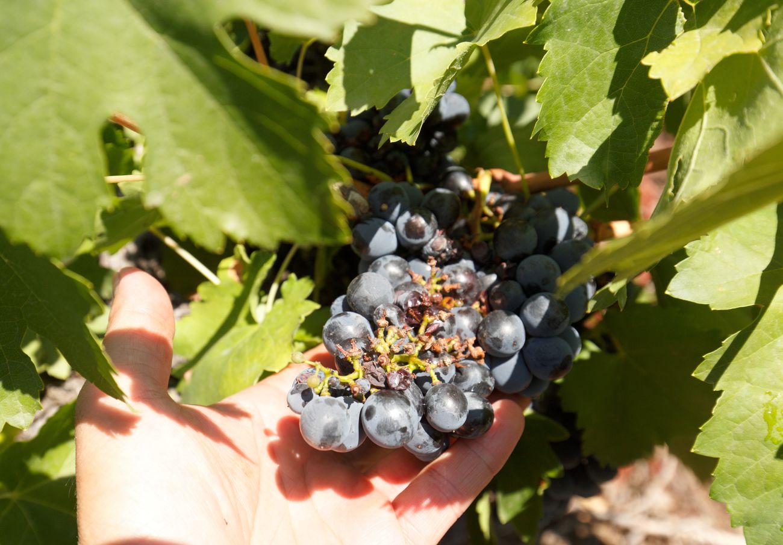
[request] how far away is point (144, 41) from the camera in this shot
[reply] 0.158 m
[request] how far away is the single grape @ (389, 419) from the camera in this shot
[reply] 0.213 m
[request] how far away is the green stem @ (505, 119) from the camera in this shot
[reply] 0.268 m
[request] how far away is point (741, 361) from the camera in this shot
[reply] 0.215 m
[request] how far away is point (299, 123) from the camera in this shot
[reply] 0.157 m
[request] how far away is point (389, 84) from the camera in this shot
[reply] 0.230 m
